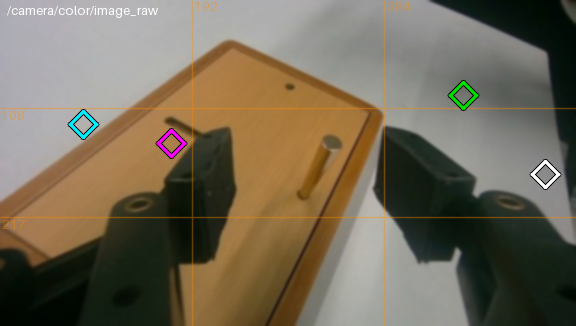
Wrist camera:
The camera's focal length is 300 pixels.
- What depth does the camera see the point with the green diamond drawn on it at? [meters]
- 0.265 m
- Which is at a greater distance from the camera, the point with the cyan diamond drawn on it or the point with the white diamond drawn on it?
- the point with the white diamond drawn on it
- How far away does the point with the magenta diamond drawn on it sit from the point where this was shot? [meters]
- 0.149 m
